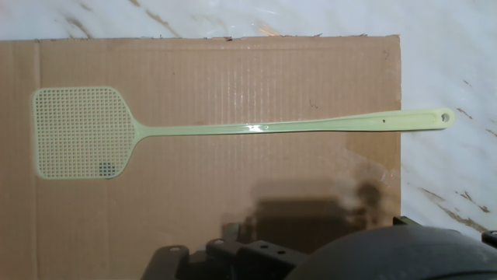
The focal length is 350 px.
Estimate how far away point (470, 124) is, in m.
0.42
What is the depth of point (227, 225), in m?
0.42
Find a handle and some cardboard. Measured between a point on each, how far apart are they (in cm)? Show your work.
Handle: pixel (423, 119), depth ≈ 41.8 cm
Cardboard: pixel (287, 183), depth ≈ 42.3 cm
Gap in the image plane ≈ 17.8 cm
Depth gap = 42.3 - 41.8 = 0.5 cm
Straight-line distance = √(gap in the image plane² + depth gap²) = √(17.8² + 0.5²) = 17.8 cm
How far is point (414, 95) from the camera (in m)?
0.42
